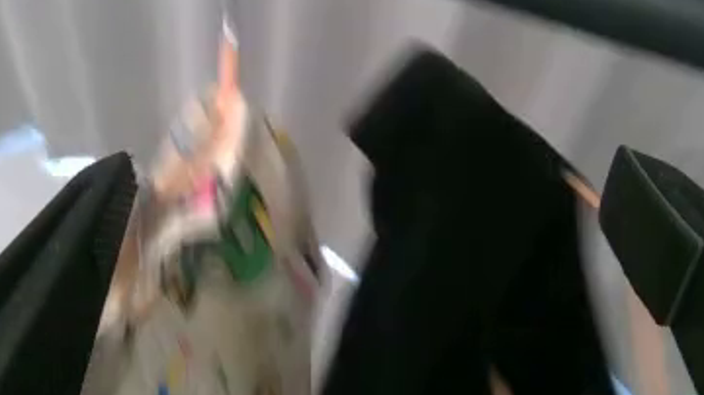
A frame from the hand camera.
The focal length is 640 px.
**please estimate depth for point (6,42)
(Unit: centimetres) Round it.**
The distance between the lens and point (6,42) is 127 cm.

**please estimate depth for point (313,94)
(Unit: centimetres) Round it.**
The distance between the lens and point (313,94) is 107 cm.

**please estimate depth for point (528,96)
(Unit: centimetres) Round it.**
The distance between the lens and point (528,96) is 91 cm.

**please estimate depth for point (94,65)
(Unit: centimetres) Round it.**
The distance between the lens and point (94,65) is 119 cm.

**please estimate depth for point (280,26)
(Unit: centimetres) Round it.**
The distance between the lens and point (280,26) is 100 cm.

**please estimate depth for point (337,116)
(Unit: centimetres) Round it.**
The distance between the lens and point (337,116) is 108 cm.

